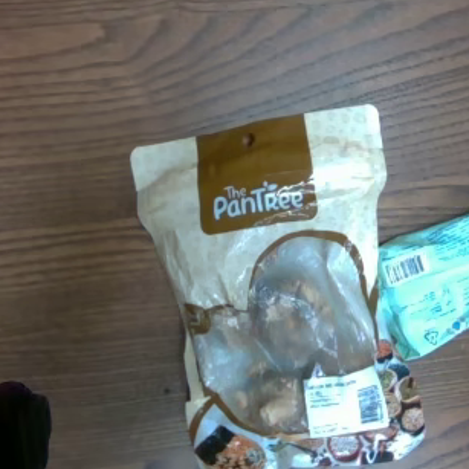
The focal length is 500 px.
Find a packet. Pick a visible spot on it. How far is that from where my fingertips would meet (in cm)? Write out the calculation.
Where the fingertips would meet: pixel (273, 413), depth ≈ 9.5 cm
Packet: pixel (257, 191), depth ≈ 29.0 cm
Forward = object depth - fingertip depth = 29.0 - 9.5 = 19.5 cm
Right of the fingertips ≈ -1.2 cm
Down from the fingertips ≈ -6.1 cm
Straight-line distance = √(forward² + right² + down²) = √(19.5² + (-1.2)² + (-6.1)²) = 20.5 cm
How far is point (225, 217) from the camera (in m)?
0.290
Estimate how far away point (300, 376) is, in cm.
30.1
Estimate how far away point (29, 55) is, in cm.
30.4
